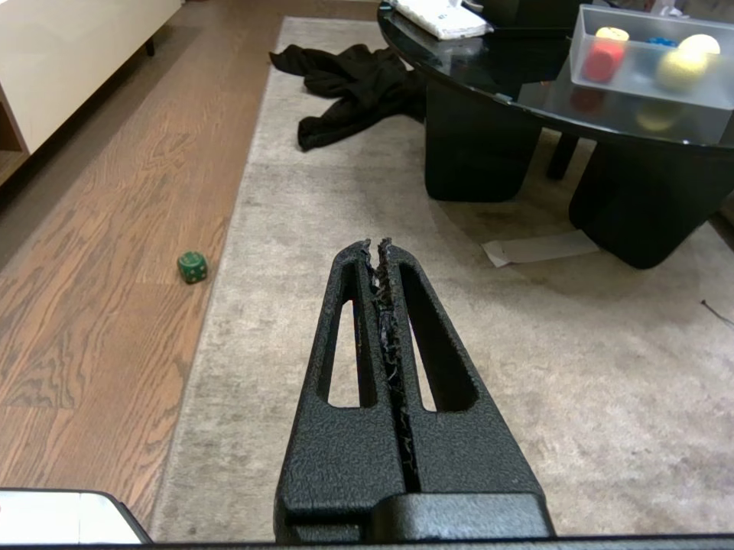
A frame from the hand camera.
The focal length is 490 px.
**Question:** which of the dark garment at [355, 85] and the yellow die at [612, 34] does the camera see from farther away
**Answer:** the dark garment

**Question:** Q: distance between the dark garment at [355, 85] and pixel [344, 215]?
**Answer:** roughly 558mm

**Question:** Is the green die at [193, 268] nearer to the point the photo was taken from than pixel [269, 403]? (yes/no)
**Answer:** no

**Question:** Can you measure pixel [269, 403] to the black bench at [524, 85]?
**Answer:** roughly 642mm

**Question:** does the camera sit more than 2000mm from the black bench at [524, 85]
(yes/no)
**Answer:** no

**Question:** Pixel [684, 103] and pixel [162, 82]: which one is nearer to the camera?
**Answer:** pixel [684, 103]

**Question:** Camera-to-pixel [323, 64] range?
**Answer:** roughly 1687mm

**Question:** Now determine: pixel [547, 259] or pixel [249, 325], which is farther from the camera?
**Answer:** pixel [547, 259]

